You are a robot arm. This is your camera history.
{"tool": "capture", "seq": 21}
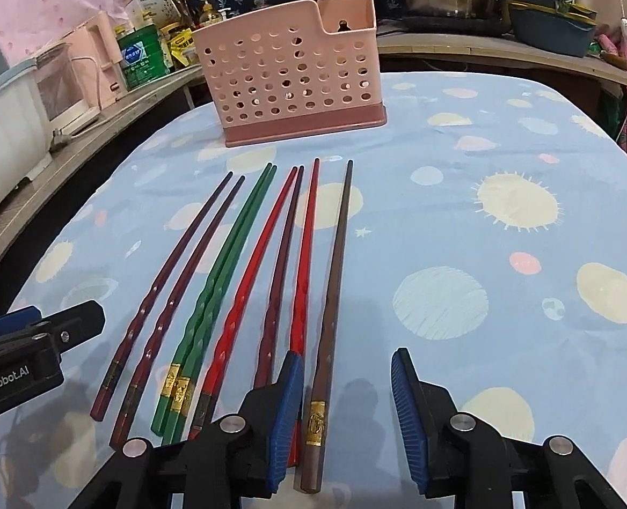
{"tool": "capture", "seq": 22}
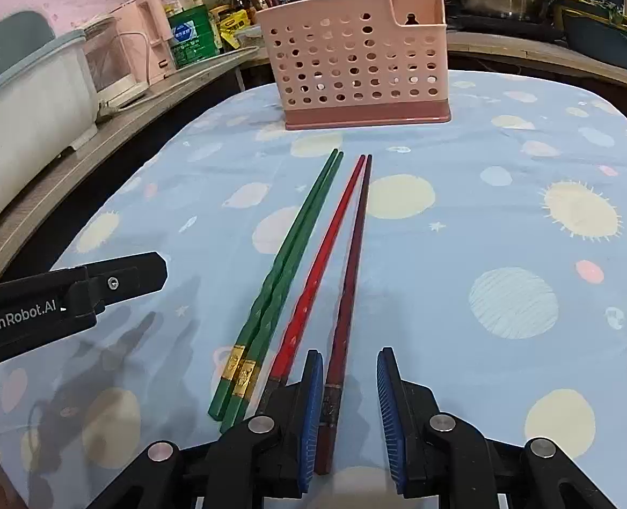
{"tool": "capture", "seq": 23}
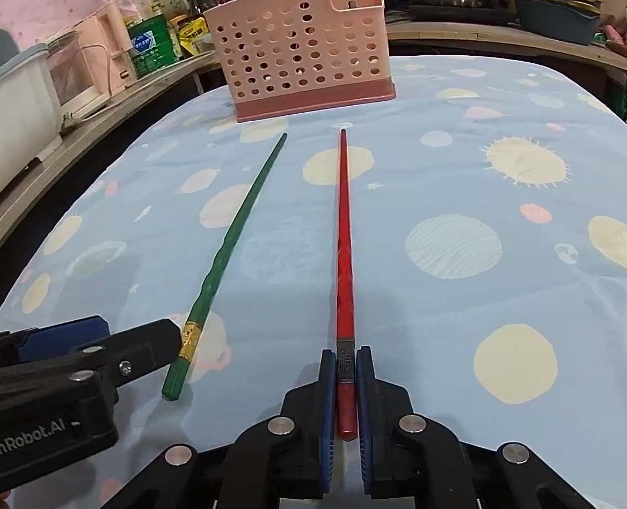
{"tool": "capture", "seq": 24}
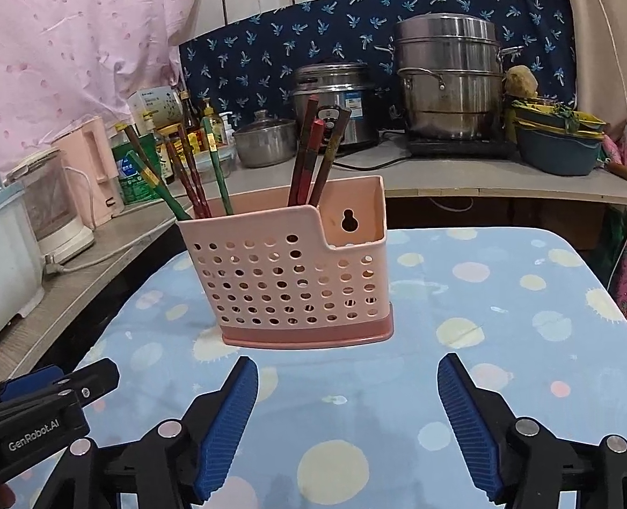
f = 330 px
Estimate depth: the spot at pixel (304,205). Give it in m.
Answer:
0.258 m.
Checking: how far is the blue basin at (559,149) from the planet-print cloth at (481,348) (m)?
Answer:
0.567 m.
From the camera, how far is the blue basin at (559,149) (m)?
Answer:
0.553 m.
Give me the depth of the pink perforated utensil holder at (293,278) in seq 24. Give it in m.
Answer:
0.290 m.
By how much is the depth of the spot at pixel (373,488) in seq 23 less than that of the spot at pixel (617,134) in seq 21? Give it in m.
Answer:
0.499 m.
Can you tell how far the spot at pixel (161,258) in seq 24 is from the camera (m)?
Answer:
0.645 m.
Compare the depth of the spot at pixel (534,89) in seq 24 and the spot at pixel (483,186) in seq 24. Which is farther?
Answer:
The spot at pixel (534,89) in seq 24.
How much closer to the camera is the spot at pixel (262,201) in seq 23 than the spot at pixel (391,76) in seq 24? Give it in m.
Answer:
0.776 m.
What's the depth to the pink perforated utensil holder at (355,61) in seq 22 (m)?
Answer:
0.288 m.
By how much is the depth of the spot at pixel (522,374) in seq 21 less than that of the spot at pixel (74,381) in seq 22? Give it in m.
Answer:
0.059 m.
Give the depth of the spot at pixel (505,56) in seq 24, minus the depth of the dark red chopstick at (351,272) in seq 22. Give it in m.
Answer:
0.614 m.
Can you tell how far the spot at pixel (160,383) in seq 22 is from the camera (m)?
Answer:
0.165 m.
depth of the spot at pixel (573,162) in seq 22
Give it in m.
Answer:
0.218 m.
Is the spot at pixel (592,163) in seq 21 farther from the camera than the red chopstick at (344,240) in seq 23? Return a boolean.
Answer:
True
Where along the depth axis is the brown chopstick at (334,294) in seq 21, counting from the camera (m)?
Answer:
0.177 m.
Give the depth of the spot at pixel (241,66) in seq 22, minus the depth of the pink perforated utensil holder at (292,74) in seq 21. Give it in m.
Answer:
0.378 m.
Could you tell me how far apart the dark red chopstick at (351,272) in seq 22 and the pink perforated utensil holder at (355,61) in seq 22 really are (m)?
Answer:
0.226 m.
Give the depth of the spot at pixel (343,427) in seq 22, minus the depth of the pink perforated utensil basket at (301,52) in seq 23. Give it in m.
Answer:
-0.171 m.
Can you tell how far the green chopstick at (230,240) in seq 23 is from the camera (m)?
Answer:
0.198 m.
